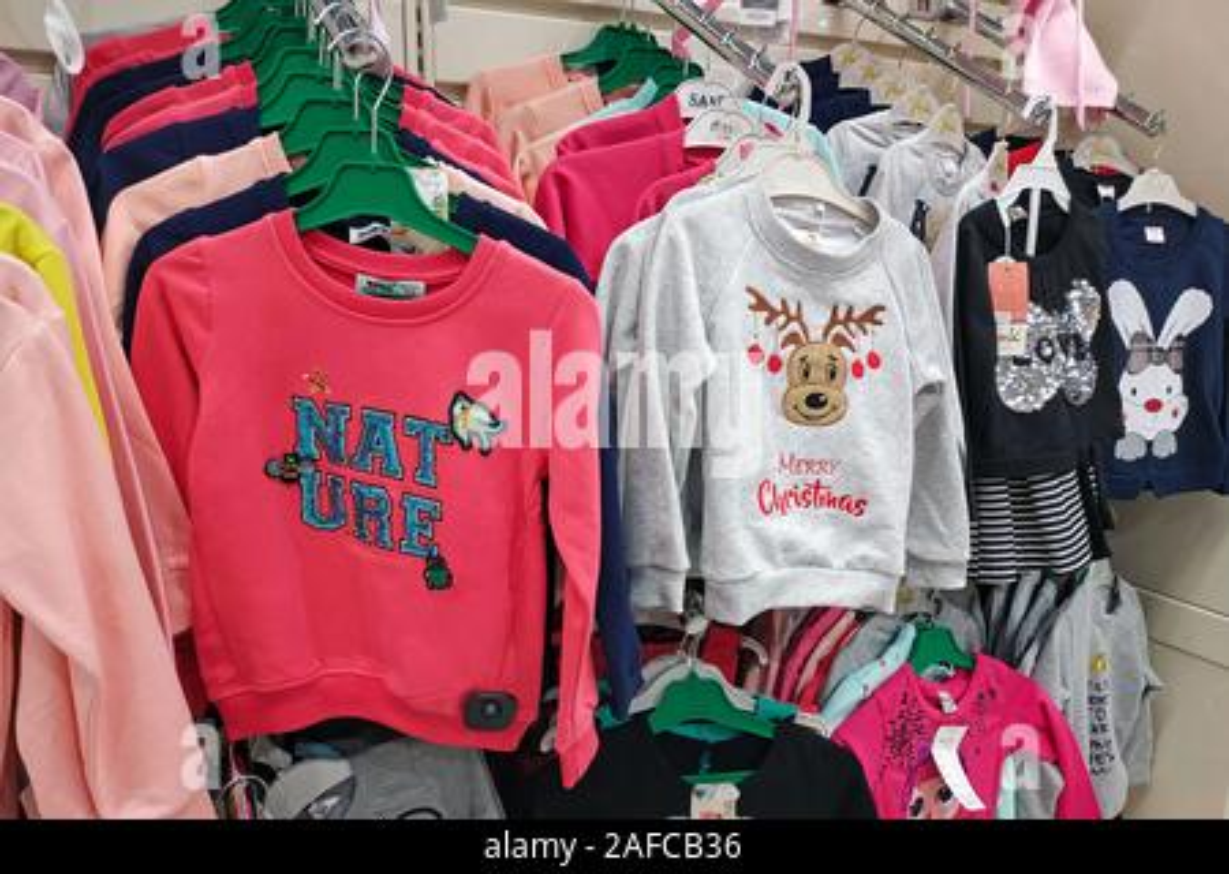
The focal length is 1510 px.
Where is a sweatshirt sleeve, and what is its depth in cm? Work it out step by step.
Pixel: (574, 523)
Edges: (574, 779), (580, 288)
Size in the image = sqrt((580 - 574)^2 + (779 - 288)^2) = 491 px
True size: about 37.3 cm
Depth = focal length * true size / size in the image = 1510 * 37.3 / 491 = 114.7 cm
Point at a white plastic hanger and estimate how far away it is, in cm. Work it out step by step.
Pixel: (801, 159)
Edges: (768, 83), (867, 225)
Size in the image = sqrt((867 - 768)^2 + (225 - 83)^2) = 173 px
True size: about 15.0 cm
Depth = focal length * true size / size in the image = 1510 * 15.0 / 173 = 130.9 cm
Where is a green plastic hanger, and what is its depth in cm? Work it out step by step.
Pixel: (380, 200)
Edges: (326, 189), (476, 238)
Size in the image = sqrt((476 - 326)^2 + (238 - 189)^2) = 158 px
True size: about 11.9 cm
Depth = focal length * true size / size in the image = 1510 * 11.9 / 158 = 113.7 cm
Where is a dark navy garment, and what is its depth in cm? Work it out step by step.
Pixel: (613, 517)
Edges: (514, 217), (624, 714)
Size in the image = sqrt((624 - 514)^2 + (714 - 217)^2) = 509 px
True size: about 39.4 cm
Depth = focal length * true size / size in the image = 1510 * 39.4 / 509 = 116.9 cm
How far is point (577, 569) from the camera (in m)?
1.139
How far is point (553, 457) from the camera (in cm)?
114.6
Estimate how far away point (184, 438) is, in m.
1.145
